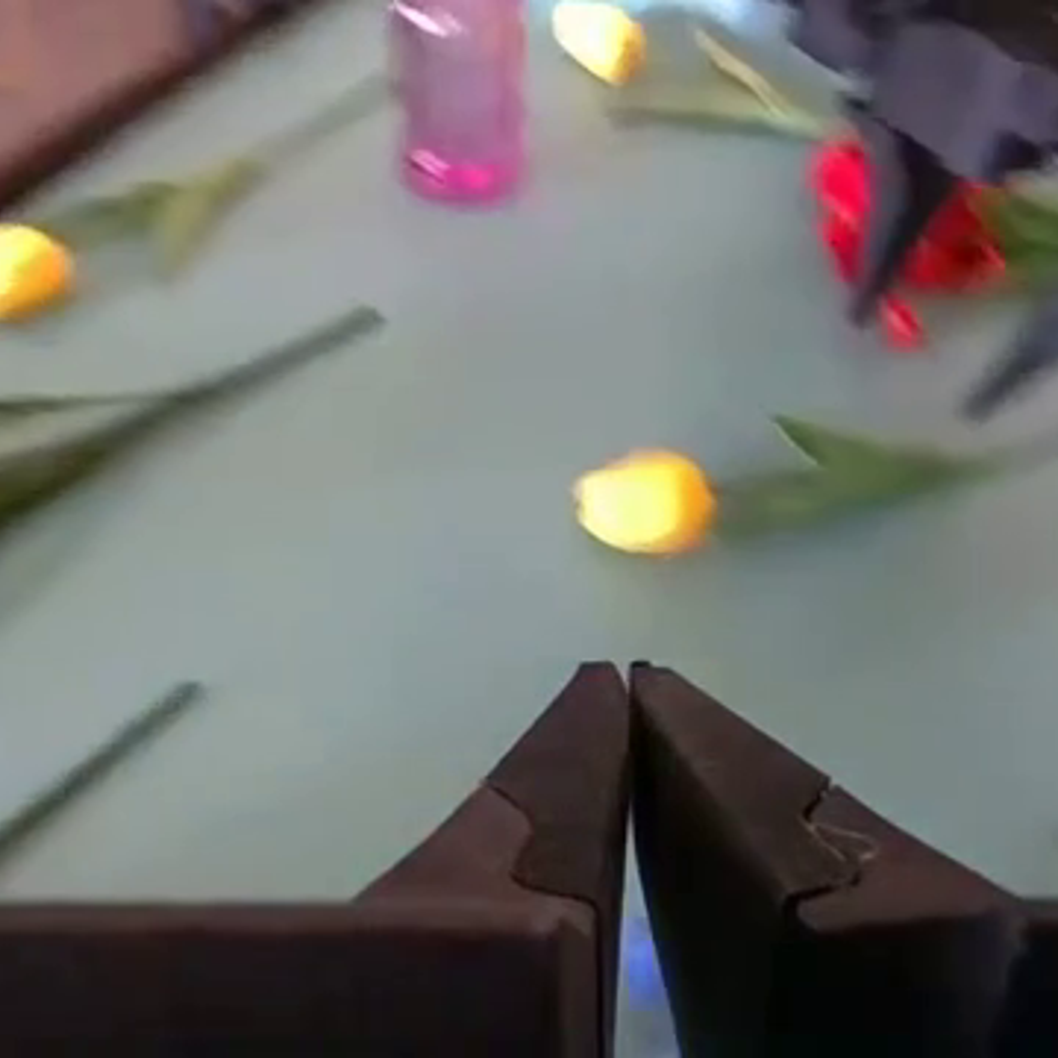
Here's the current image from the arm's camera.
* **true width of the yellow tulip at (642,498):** 49 millimeters.
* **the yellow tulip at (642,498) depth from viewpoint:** 335 millimeters.
